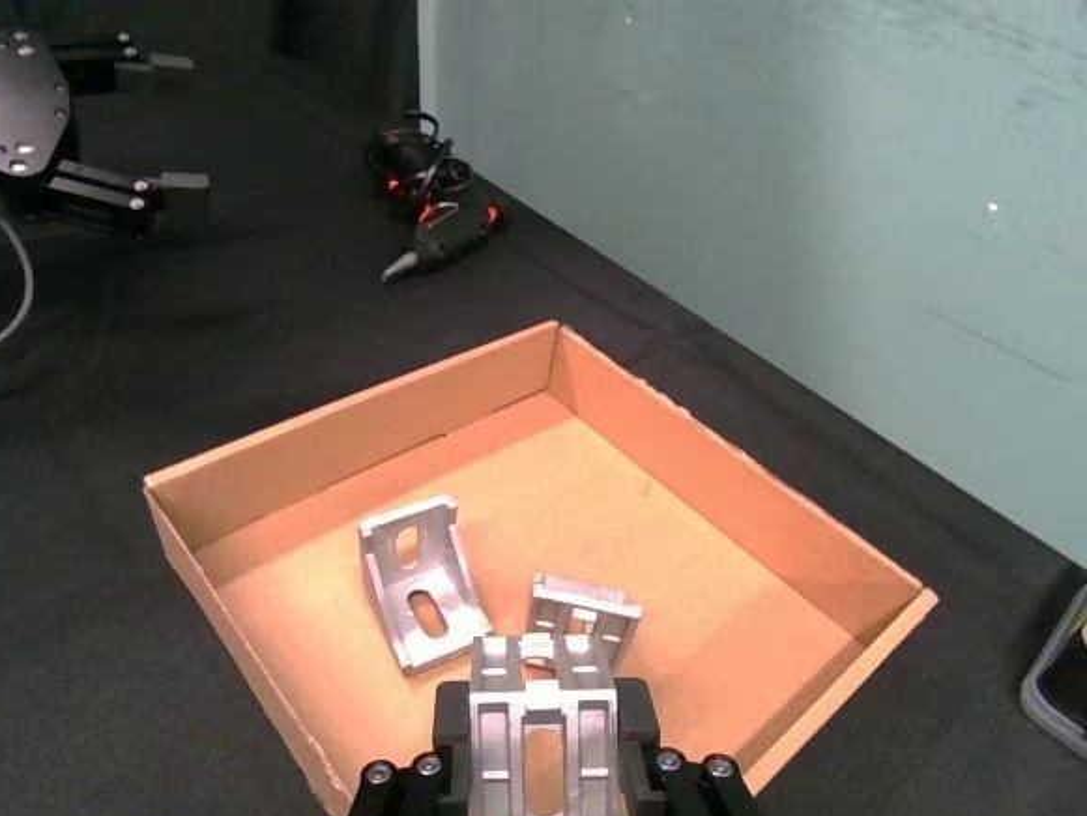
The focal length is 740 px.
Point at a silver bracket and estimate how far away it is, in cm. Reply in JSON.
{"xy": [436, 575], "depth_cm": 27.5}
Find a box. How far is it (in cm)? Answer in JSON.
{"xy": [582, 476], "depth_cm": 34.3}
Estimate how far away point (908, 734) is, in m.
0.264
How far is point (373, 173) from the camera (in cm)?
51.2
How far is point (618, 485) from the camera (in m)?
0.340
